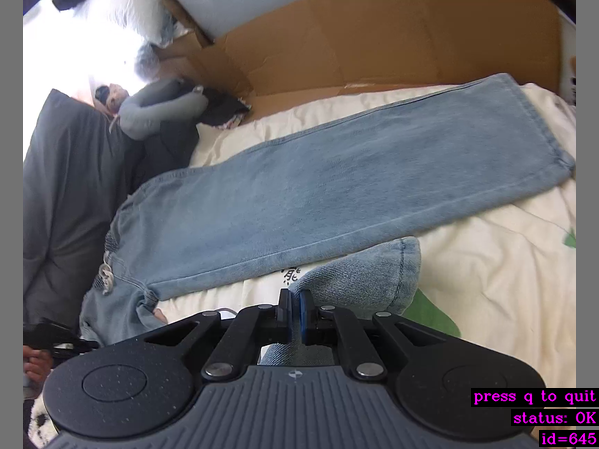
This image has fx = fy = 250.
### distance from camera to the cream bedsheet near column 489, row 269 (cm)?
18.6cm

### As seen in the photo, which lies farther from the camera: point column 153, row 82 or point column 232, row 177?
point column 153, row 82

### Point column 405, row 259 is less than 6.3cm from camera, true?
nope

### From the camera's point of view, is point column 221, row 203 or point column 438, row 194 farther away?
point column 221, row 203

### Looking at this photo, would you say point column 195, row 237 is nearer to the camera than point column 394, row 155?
nope

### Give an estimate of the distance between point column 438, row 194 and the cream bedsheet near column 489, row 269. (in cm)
10.0cm

